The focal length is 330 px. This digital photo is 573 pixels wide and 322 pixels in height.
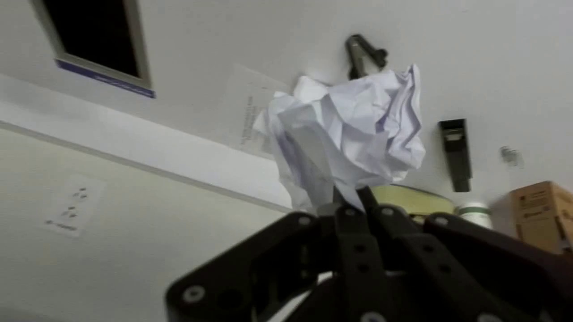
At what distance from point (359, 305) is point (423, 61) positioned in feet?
1.354

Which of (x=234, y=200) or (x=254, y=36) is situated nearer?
(x=254, y=36)

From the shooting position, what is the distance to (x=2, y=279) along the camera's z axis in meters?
0.566

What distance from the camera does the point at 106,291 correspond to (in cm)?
60.0

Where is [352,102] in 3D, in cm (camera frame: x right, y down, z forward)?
(2.7, -2.5, 13.8)

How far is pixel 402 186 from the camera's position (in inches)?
27.16

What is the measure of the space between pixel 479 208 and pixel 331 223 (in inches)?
27.21

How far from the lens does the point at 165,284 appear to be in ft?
2.039

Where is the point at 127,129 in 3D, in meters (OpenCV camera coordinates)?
(-0.339, -0.070, 0.689)

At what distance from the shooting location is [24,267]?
0.580 m

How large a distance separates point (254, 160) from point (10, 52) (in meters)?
0.483

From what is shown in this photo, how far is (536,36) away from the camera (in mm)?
362

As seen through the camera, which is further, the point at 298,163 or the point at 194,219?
the point at 194,219

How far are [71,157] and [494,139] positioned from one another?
774 millimetres

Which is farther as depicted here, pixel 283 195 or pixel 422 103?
pixel 283 195

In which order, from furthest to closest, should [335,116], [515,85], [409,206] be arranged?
[409,206]
[515,85]
[335,116]

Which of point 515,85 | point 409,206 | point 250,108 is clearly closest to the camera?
point 515,85

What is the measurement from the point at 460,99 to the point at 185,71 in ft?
1.363

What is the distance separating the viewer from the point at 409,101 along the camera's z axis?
13.9cm

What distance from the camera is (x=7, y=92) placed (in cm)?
65.6

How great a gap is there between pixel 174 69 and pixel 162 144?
0.206 metres

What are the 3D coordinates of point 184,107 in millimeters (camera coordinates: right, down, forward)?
(-194, -103, 611)

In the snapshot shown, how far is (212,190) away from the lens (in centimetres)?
68.5
